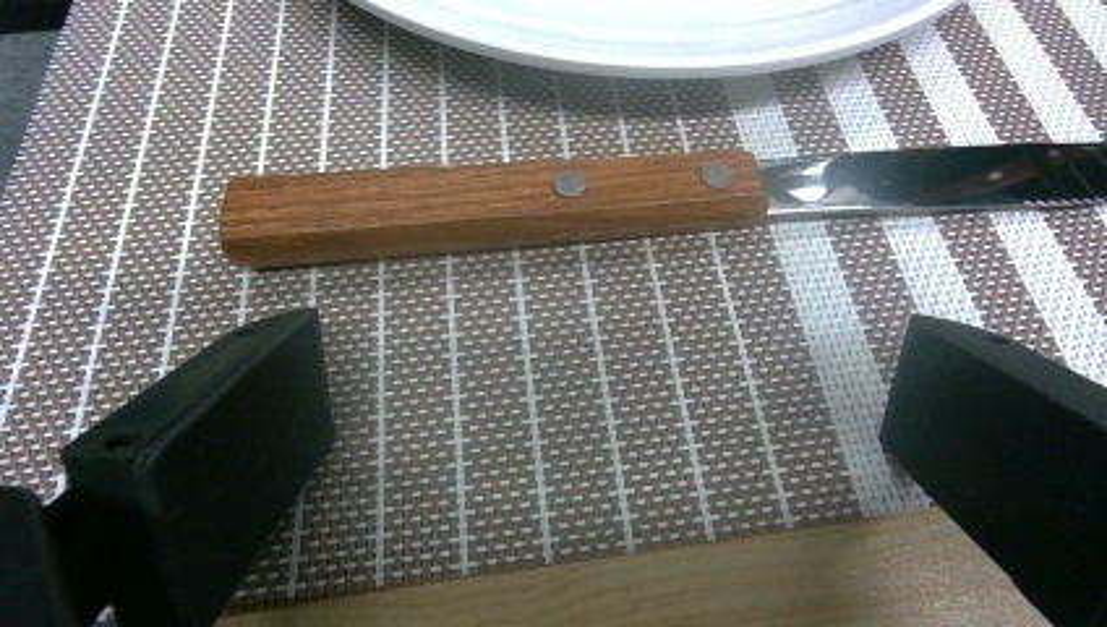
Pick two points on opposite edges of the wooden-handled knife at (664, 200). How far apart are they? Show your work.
Real size ≈ 1.4 cm
Opposite edges: (662, 158), (666, 233)
Size in the image = √((666 − 662)² + (233 − 158)²) = 75 px
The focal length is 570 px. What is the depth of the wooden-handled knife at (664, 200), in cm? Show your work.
Distance = focal length × real size / size in the image = 570 × 1.4 / 75 = 10.6 cm
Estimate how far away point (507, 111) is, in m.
0.12
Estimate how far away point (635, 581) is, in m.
0.09
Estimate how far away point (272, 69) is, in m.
0.13
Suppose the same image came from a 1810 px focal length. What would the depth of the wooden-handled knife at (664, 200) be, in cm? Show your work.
Distance = focal length × real size / size in the image = 1810 × 1.4 / 75 = 33.8 cm
